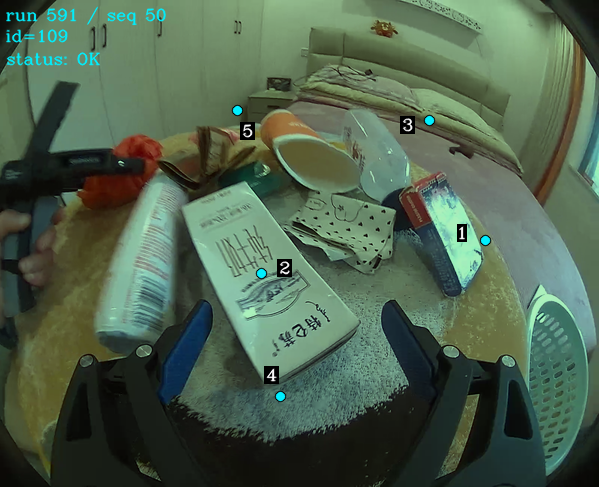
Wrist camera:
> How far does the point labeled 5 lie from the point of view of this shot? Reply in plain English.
About 1747 millimetres.
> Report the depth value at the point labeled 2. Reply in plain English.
124 millimetres.
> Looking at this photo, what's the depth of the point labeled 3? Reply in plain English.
Its depth is about 1137 millimetres.
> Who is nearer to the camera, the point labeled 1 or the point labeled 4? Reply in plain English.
Pretty sure it's the point labeled 4.
